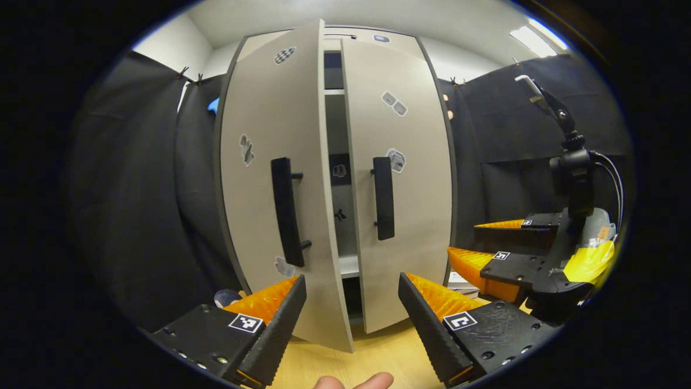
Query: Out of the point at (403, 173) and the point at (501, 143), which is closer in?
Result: point at (403, 173)
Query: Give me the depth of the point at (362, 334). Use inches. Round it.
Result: 17
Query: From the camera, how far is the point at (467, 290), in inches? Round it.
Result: 15
